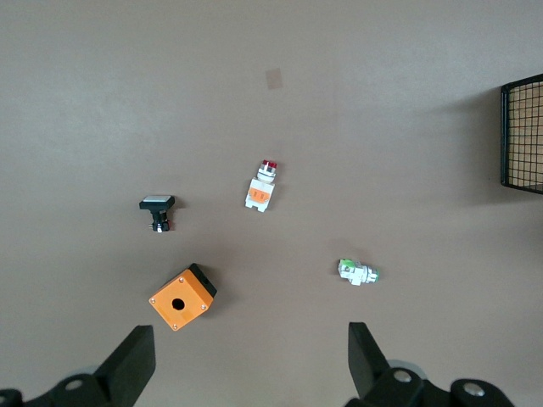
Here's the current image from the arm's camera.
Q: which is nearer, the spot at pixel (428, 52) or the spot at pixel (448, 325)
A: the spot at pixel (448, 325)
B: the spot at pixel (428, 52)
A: B
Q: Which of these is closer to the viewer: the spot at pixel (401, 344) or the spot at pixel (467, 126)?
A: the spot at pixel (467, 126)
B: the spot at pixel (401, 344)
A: A
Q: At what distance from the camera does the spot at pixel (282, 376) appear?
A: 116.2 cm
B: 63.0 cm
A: B
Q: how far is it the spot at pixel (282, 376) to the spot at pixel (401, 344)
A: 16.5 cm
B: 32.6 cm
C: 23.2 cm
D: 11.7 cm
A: C
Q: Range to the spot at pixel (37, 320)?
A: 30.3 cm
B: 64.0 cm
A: B
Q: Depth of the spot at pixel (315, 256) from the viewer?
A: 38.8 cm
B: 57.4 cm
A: B
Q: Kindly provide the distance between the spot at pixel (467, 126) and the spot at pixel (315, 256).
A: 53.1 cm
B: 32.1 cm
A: B
